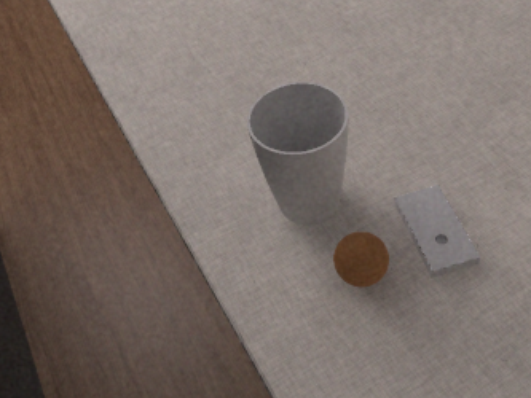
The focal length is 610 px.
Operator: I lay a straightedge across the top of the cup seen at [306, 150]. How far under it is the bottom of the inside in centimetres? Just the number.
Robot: 9.4
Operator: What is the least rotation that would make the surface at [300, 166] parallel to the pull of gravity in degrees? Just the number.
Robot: 3
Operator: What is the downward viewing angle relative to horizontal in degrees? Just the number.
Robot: 52
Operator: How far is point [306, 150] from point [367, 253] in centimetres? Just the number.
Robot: 11.4
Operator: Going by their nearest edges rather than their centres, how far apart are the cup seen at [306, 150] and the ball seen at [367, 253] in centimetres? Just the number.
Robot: 3.2
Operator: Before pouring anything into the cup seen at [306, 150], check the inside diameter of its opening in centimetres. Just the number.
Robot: 6.7
